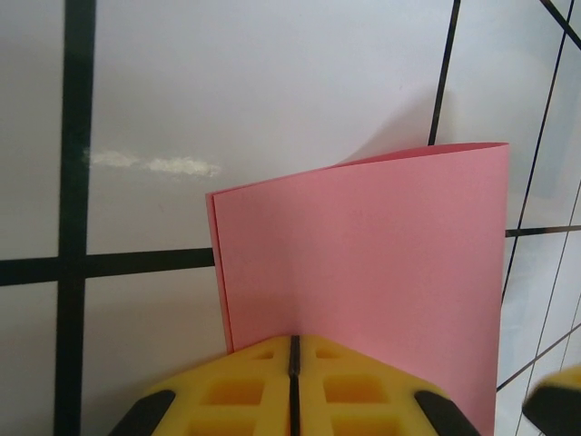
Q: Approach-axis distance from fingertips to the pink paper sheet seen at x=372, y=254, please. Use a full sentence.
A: Only counting the approach direction, the pink paper sheet is forward of the fingertip plane by 1.2 cm.
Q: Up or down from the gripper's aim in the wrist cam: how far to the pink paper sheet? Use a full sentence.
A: For the arm to point straight at the pink paper sheet, its up/down shift in the gripper's own frame is 2.2 cm up.
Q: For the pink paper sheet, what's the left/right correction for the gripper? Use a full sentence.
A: The lateral offset of the pink paper sheet from the gripper fingertips is 2.0 cm to the right.
